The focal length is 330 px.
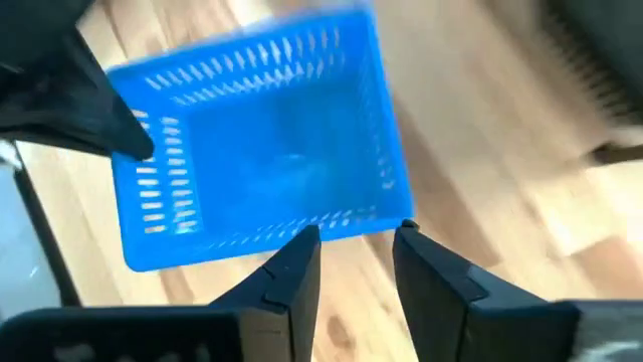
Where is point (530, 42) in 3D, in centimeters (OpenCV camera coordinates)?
(15.7, -10.8, 25.1)

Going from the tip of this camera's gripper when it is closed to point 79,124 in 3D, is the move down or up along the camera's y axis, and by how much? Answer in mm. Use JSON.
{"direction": "up", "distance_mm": 47}

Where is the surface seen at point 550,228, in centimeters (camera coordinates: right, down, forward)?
(16.9, 3.6, 24.7)

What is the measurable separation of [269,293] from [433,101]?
24.5 cm

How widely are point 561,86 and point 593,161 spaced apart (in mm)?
61

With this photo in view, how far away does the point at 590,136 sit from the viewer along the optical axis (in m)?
0.24

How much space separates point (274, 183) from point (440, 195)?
5.30 inches

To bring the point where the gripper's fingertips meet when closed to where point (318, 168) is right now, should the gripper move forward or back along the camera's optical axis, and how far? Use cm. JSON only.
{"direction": "forward", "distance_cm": 14.1}

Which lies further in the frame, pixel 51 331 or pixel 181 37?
pixel 181 37

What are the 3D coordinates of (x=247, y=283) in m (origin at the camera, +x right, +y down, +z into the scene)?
(-0.017, 0.021, 0.066)

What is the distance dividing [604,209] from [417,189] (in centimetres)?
13.5

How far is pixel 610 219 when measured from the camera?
0.782 ft

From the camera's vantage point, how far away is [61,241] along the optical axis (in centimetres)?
36.0

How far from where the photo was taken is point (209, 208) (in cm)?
26.5

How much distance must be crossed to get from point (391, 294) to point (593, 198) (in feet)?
0.56

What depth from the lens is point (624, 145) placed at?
236 mm

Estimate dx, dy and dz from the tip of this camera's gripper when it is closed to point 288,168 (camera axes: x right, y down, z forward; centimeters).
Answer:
(-4.2, -2.9, 14.6)

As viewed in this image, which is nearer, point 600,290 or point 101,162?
point 600,290

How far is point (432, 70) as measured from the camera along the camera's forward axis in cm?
26.9

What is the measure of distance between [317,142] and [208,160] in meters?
0.09

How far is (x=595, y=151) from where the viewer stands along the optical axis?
9.48 inches

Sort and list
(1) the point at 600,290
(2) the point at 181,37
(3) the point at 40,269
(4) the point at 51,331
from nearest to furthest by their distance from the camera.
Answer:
1. (4) the point at 51,331
2. (1) the point at 600,290
3. (2) the point at 181,37
4. (3) the point at 40,269

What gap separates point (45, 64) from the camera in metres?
0.13

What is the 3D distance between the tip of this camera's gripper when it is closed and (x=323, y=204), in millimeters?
142

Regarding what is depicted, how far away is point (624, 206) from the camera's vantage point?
23.6 cm

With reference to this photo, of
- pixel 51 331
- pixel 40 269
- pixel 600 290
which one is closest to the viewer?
pixel 51 331

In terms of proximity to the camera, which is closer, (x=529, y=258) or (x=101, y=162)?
(x=529, y=258)
